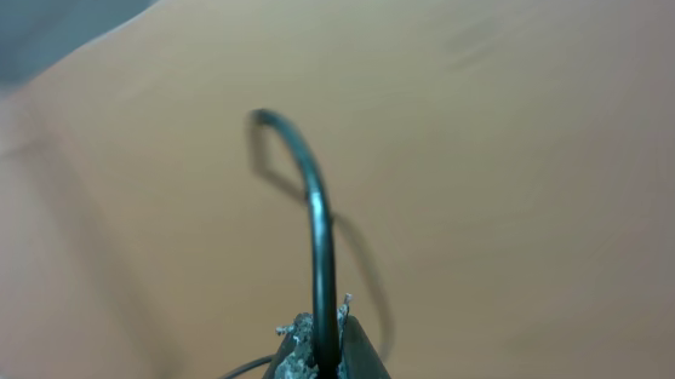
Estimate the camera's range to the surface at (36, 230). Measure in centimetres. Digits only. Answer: 82.3
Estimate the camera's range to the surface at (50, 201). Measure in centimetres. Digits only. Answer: 85.5
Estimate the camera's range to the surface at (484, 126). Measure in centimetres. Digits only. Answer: 48.0
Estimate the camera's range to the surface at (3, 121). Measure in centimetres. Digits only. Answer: 80.0
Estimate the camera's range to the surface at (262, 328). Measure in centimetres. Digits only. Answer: 79.5
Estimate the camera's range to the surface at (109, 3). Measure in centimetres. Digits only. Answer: 124.8
